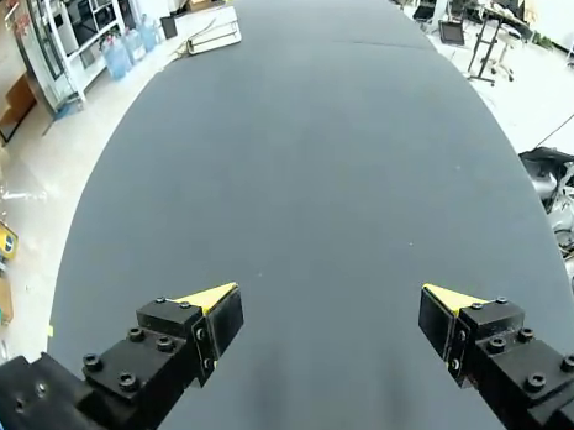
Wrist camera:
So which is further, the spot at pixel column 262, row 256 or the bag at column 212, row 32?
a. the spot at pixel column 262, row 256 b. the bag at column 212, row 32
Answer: b
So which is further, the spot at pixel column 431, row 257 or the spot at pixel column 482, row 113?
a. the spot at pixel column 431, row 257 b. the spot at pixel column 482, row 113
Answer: b
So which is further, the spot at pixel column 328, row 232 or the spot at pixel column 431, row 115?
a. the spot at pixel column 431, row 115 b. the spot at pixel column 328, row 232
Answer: a
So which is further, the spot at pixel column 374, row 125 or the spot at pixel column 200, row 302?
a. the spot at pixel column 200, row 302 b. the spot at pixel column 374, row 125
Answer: b
